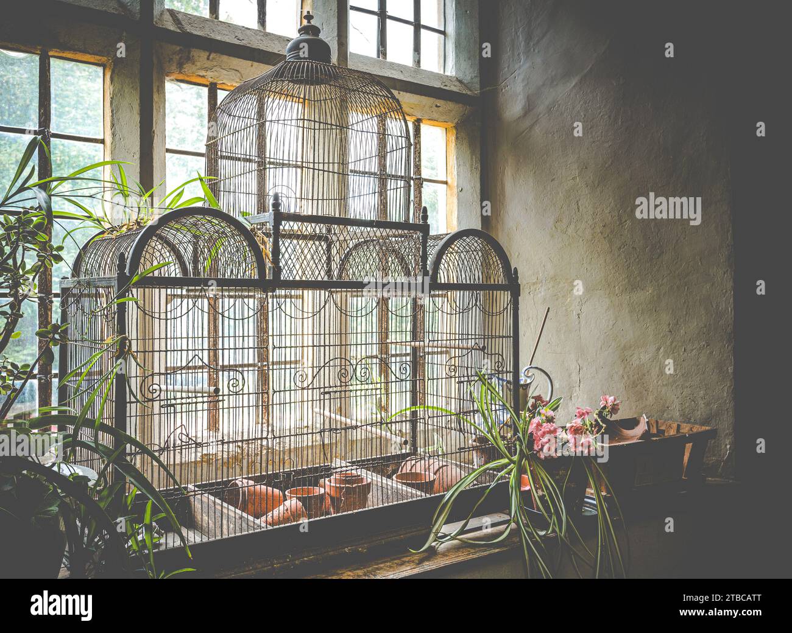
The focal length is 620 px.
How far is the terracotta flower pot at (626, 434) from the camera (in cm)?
321.3
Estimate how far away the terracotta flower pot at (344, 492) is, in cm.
259.0
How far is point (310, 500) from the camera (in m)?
2.52
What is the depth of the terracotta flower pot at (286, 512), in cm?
231.8
